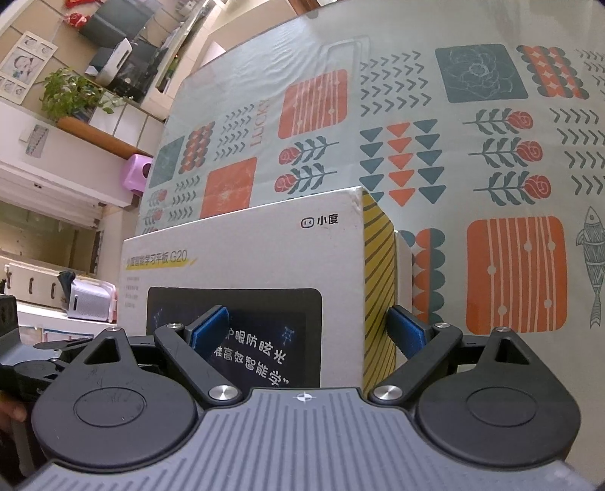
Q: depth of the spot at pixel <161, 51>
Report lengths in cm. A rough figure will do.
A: 215 cm.
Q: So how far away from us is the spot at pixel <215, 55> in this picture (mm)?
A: 2193 mm.
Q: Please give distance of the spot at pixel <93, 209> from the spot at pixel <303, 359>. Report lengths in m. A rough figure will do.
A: 3.67 m.
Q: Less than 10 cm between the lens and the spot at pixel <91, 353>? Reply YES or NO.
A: YES.
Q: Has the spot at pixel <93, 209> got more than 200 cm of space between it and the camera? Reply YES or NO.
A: YES.
